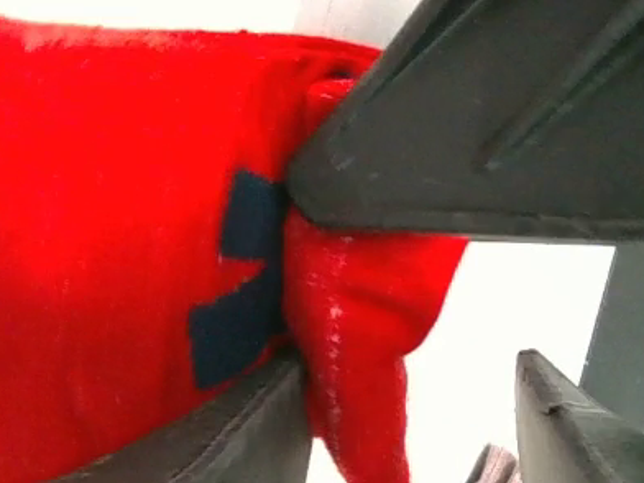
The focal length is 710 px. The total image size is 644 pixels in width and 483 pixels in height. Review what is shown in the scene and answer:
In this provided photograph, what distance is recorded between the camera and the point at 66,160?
10.9 cm

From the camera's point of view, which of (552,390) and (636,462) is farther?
(552,390)

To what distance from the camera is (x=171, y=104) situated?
4.62 inches

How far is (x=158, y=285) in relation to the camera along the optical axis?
122mm

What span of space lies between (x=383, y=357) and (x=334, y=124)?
0.138ft

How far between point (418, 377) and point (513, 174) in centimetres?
9.9

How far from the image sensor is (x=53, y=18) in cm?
10.4

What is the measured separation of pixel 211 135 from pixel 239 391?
4.2 centimetres

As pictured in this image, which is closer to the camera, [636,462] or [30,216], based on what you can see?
[636,462]

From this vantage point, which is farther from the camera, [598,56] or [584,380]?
[584,380]

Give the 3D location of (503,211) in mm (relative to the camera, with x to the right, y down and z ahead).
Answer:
(28, -5, 105)

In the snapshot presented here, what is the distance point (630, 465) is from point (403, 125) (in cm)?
6.2

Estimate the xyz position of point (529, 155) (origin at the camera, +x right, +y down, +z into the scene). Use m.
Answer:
(0.031, -0.013, 0.102)

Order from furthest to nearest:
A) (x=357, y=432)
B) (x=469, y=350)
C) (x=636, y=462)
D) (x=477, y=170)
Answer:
(x=469, y=350) > (x=357, y=432) > (x=477, y=170) > (x=636, y=462)

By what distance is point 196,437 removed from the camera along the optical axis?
0.316ft

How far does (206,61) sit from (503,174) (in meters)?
0.05

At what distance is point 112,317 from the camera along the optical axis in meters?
0.12

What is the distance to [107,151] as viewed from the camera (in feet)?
0.37

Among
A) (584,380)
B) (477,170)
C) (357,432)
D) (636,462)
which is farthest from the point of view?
(584,380)

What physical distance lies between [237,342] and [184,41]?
0.176 ft

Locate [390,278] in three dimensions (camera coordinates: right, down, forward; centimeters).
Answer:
(1.2, 0.7, 12.5)

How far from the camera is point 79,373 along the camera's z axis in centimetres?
11.7

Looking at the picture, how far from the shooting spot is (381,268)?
0.12 metres
